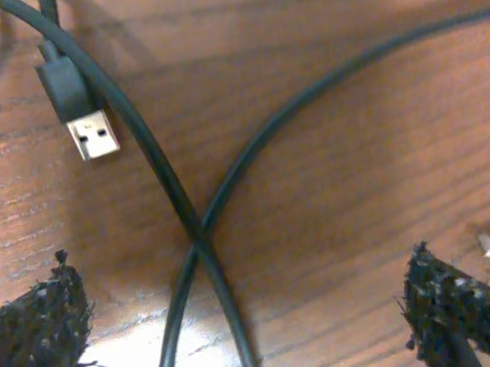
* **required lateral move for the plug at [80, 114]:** left
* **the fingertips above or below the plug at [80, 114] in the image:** below
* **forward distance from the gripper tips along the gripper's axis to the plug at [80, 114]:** 3.0 cm
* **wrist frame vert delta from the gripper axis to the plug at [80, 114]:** up: 4.2 cm
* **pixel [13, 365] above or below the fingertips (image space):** below
